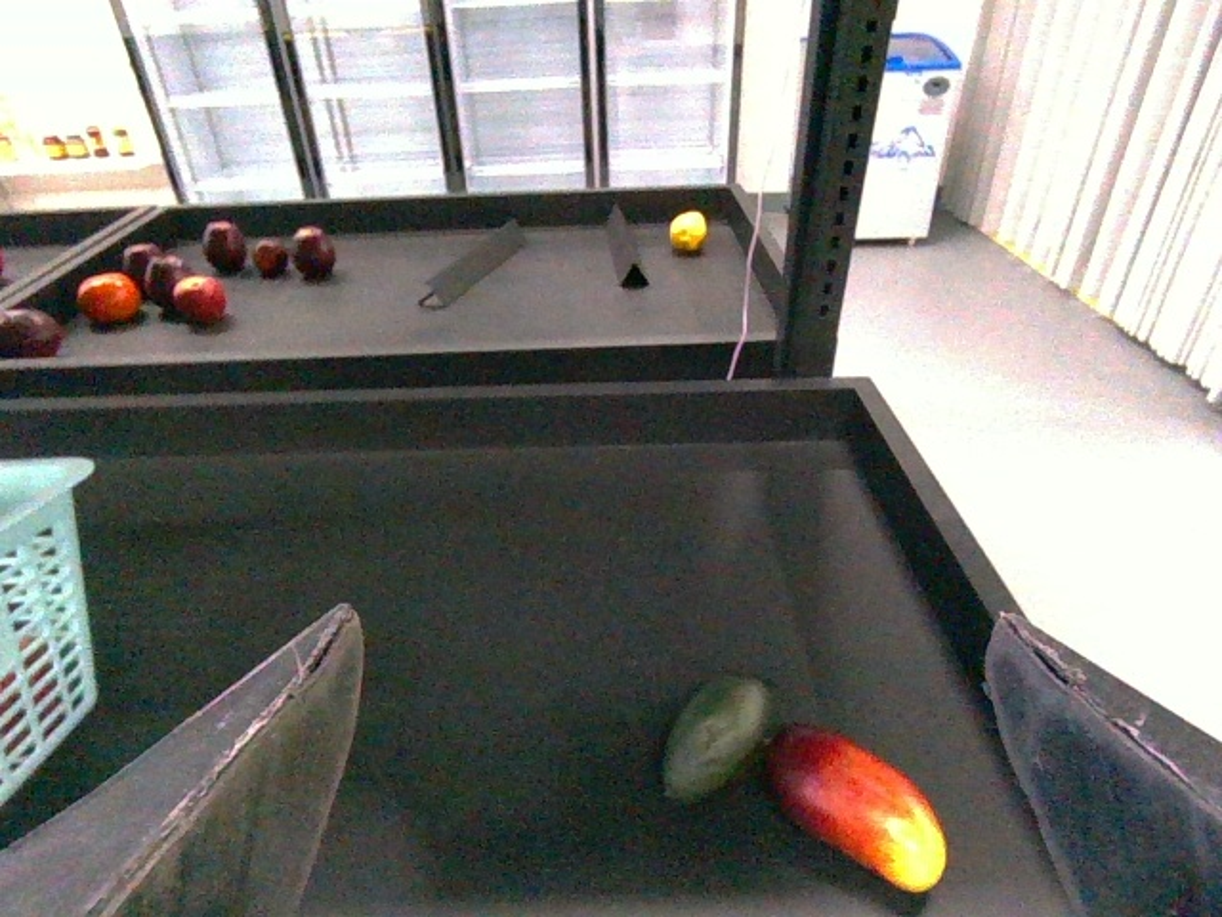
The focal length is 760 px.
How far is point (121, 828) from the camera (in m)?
0.062
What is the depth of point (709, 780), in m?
0.497
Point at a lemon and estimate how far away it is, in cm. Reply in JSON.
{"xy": [690, 228], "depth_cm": 141.4}
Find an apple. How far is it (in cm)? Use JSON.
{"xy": [222, 237], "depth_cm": 139.5}
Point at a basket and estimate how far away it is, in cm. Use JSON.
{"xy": [48, 688], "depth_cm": 52.4}
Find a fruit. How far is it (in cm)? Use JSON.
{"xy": [846, 797], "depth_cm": 46.4}
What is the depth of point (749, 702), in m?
0.524
